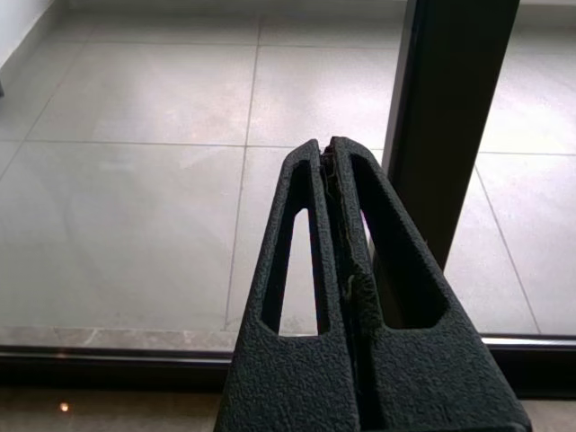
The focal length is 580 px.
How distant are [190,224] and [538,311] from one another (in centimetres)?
74.3

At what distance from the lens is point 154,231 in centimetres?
128.4

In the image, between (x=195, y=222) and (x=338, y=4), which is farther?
(x=338, y=4)

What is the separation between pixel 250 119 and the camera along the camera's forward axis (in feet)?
5.187

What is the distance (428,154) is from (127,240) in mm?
789

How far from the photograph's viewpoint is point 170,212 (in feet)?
4.351

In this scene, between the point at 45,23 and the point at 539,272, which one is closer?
the point at 539,272

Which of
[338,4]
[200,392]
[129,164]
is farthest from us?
[338,4]

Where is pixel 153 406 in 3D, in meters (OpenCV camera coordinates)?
(-0.219, 0.307, 0.965)

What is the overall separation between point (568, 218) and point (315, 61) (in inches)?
34.04

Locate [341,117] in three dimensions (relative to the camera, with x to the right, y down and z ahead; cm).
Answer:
(14.7, -27.8, 161.5)

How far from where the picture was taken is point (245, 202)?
1360 millimetres

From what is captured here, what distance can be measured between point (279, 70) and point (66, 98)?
62.4 centimetres

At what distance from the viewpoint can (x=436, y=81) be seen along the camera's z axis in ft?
1.968

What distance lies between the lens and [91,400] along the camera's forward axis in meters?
0.958

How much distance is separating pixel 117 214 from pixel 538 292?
2.990 ft

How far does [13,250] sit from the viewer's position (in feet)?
3.955

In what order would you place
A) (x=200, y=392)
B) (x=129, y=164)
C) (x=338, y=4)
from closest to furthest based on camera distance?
(x=200, y=392), (x=129, y=164), (x=338, y=4)

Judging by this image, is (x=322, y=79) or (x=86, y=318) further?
(x=322, y=79)

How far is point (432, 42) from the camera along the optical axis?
1.880ft

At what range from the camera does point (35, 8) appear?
178.6cm

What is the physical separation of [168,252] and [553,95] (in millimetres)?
1233

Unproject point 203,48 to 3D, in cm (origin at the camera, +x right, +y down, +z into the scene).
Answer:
(-26.8, -53.1, 181.2)
